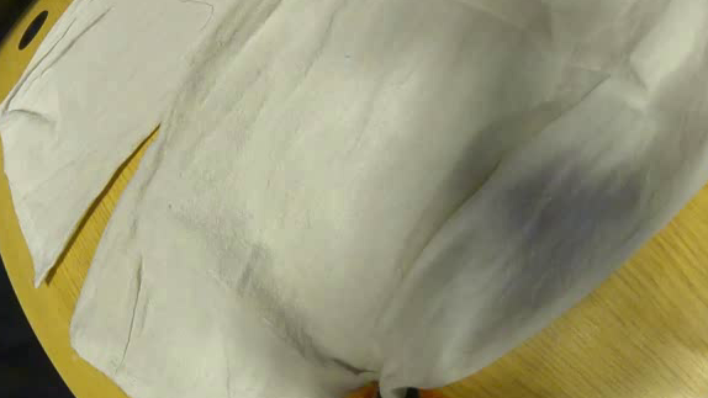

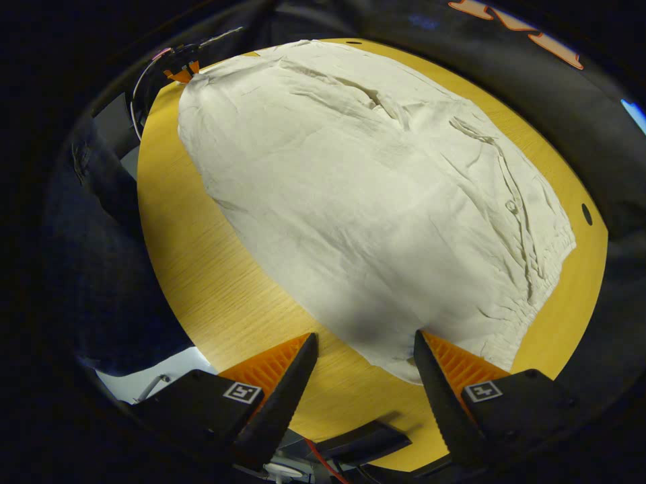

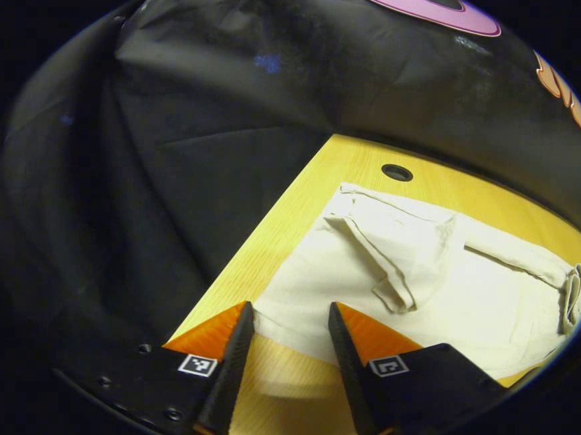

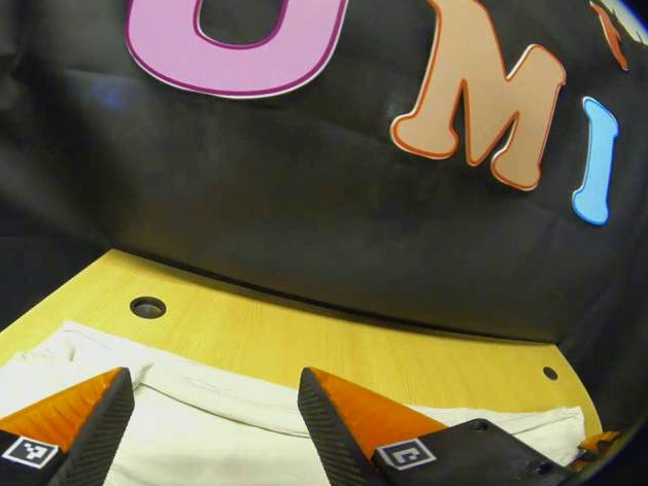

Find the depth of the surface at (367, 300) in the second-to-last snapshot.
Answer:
Around 13.3 cm
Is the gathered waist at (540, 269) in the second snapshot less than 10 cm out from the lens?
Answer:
No
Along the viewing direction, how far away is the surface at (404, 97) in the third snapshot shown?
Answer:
Around 26.5 cm
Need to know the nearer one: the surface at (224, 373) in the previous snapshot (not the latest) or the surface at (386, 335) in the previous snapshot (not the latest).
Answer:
The surface at (224, 373) in the previous snapshot (not the latest)
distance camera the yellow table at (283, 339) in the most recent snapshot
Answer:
Around 39.8 cm
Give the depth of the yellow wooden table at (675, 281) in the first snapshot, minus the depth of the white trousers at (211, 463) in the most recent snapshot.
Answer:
-10.9 cm
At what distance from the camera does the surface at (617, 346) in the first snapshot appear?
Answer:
Around 10.4 cm
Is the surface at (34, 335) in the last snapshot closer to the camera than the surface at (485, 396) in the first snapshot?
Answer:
No
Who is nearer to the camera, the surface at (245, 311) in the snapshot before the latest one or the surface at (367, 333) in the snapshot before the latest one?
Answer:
The surface at (367, 333) in the snapshot before the latest one
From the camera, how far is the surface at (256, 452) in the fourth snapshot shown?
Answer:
Around 23.6 cm
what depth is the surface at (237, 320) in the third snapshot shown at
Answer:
Around 9.8 cm
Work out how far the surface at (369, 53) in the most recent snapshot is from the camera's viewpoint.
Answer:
Around 28.5 cm
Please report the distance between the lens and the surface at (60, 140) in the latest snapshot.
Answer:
Around 31.6 cm
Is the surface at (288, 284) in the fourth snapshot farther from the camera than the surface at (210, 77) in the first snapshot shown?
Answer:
Yes
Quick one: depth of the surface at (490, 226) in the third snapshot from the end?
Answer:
Around 15.9 cm
